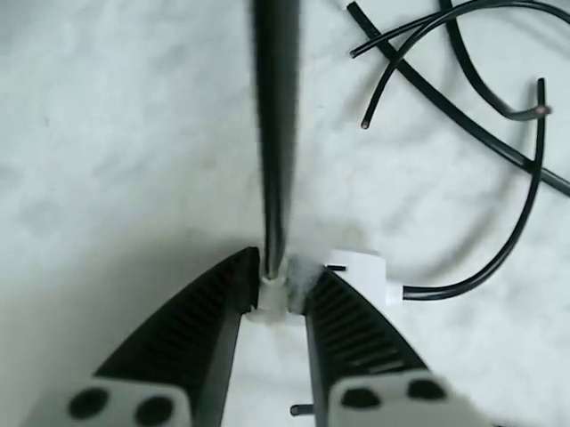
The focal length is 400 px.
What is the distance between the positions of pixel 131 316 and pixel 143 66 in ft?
0.335

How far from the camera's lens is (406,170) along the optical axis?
173mm

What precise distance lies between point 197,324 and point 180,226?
70 mm

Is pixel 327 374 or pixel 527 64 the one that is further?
pixel 527 64

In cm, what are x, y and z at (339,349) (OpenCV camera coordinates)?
(1.1, 3.2, 9.6)

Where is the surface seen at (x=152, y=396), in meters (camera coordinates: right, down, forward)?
(-0.026, 0.034, 0.075)

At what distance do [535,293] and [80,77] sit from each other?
0.209 metres

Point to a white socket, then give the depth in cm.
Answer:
[361,271], 15.1 cm

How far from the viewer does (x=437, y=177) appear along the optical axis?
0.173m

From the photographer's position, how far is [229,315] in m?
0.108

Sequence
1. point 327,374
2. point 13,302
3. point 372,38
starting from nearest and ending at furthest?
1. point 327,374
2. point 13,302
3. point 372,38

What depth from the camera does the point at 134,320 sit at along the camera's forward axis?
6.17 inches

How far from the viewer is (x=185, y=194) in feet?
0.537

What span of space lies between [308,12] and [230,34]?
0.036m

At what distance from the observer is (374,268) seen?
0.497 ft

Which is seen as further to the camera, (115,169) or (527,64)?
(527,64)

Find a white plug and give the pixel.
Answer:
(268, 305)

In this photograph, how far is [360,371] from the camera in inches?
3.43

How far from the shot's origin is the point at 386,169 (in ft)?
0.564
